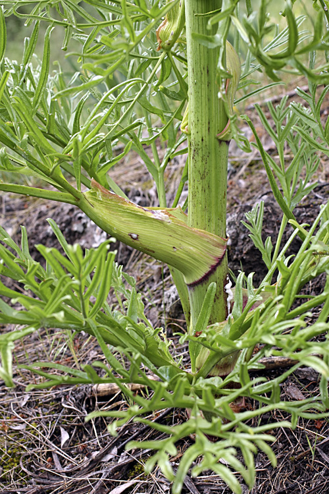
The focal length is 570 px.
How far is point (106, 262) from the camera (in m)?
0.300
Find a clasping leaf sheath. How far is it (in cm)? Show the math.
Pixel: (156, 232)
Endpoints: (84, 197), (218, 264)
Size in the image = √((218 − 84)² + (264 − 197)²) = 150 px
Real size ≈ 9.5 cm
Distance = focal length × real size ÷ size in the image = 570 × 9.5 ÷ 150 = 36.1 cm
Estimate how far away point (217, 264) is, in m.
0.377
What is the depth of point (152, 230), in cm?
35.9
